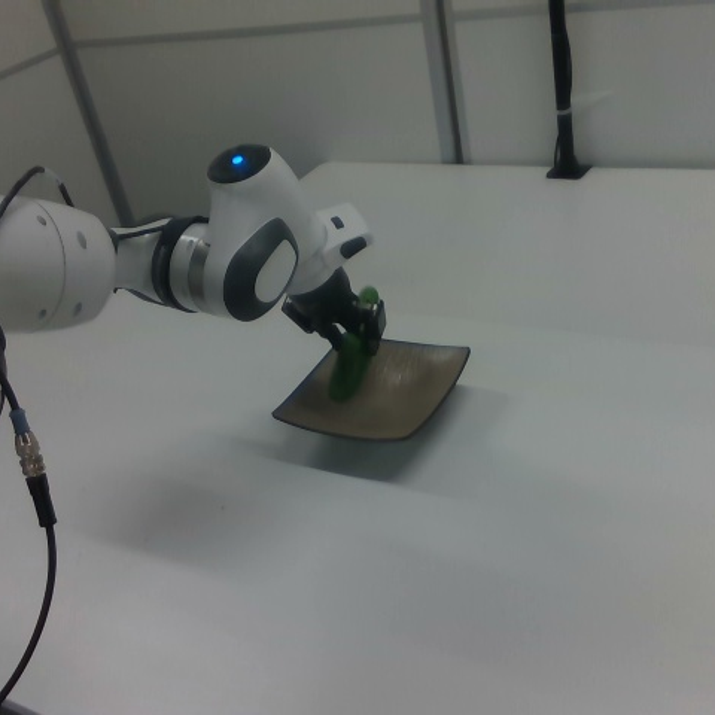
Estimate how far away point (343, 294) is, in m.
1.08
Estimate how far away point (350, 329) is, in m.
1.13
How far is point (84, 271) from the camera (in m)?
0.72
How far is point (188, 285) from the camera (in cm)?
92.6
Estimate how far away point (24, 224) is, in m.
0.68
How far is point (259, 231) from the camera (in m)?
0.92
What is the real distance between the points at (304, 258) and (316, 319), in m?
0.14
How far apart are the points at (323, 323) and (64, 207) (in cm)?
46.5
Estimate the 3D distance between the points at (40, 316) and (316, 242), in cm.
36.7
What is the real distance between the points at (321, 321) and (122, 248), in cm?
29.4
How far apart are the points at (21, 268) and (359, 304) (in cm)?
49.6
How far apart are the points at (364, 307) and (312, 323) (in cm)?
10.8
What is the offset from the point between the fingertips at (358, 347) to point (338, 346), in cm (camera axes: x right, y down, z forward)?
-2.6, -0.2, 0.3
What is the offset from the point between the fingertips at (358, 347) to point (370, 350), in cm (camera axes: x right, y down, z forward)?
1.6, 0.4, -2.9
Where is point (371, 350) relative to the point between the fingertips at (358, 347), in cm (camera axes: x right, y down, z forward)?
1.8, 0.4, -2.8
